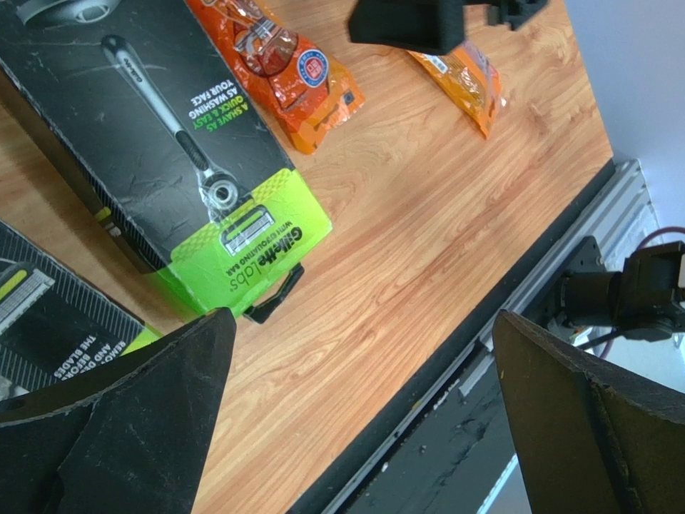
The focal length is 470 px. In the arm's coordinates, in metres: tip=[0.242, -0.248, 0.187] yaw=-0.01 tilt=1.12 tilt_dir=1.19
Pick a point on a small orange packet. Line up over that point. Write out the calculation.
Small orange packet: at (462, 70)
Spot straight below the gripper: (194, 318)
Error right in the image ≈ 0.225 m
Error up in the image ≈ 0.233 m
Image right, in the arm's axes = (cos(yaw), sin(yaw)) = (cos(-0.01), sin(-0.01)) = (1.000, -0.010)
Image up, in the arm's axes = (-sin(yaw), cos(yaw)) = (0.010, 1.000)
Move = error right × image right + error up × image up = 0.225 × (1.000, -0.010) + 0.233 × (0.010, 1.000) = (0.227, 0.231) m
New position = tip + move = (0.242, -0.248) + (0.227, 0.231) = (0.469, -0.017) m
Distance to move = √(0.227² + 0.231²) = 0.324 m
Lined up already (within 0.02 m)? 0.324 ≥ 0.02, so no
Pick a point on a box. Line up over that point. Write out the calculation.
Box: at (110, 77)
Spot straight below the gripper: (194, 318)
Error right in the image ≈ -0.064 m
Error up in the image ≈ 0.114 m
Image right, in the arm's axes = (cos(yaw), sin(yaw)) = (cos(-0.01), sin(-0.01)) = (1.000, -0.010)
Image up, in the arm's axes = (-sin(yaw), cos(yaw)) = (0.010, 1.000)
Move = error right × image right + error up × image up = -0.064 × (1.000, -0.010) + 0.114 × (0.010, 1.000) = (-0.063, 0.115) m
New position = tip + move = (0.242, -0.248) + (-0.063, 0.115) = (0.179, -0.133) m
Distance to move = √((-0.063)² + 0.115²) = 0.131 m
Lined up already (within 0.02 m)? 0.131 ≥ 0.02, so no
